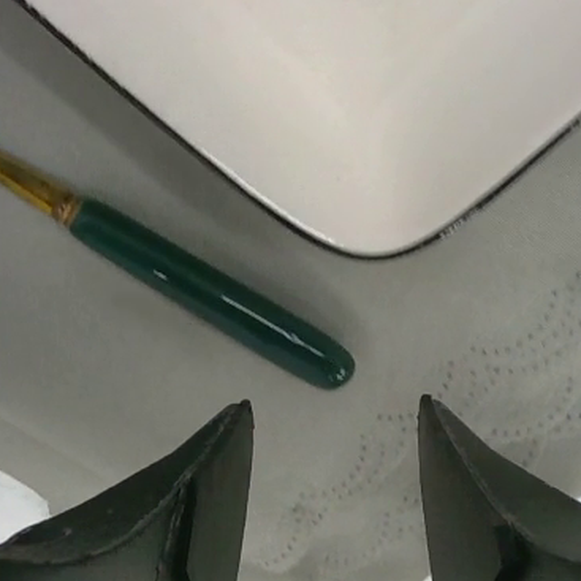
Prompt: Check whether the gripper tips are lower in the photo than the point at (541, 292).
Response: yes

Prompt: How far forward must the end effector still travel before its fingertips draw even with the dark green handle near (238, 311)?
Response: 1.0 inches

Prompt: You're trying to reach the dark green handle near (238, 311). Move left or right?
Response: left

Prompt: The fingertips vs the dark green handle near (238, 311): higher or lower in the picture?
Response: lower

